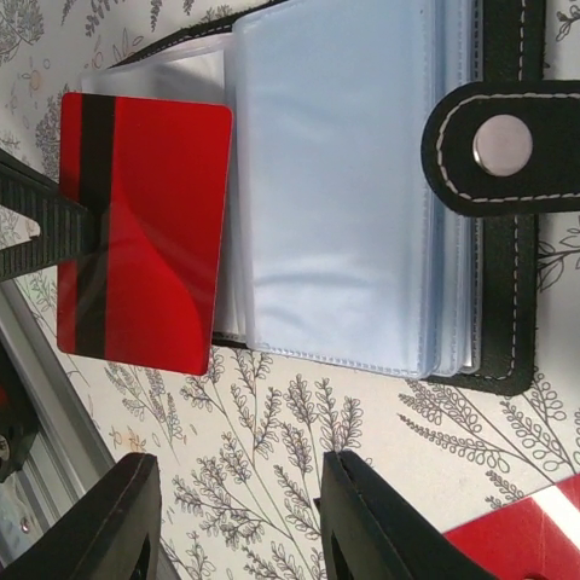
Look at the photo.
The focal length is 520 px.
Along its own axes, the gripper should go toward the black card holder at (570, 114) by 0.052 metres to the right and 0.062 metres up.
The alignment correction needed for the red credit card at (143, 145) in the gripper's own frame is 0.033 metres to the left and 0.045 metres up.
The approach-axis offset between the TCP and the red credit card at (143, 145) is 0.089 metres.
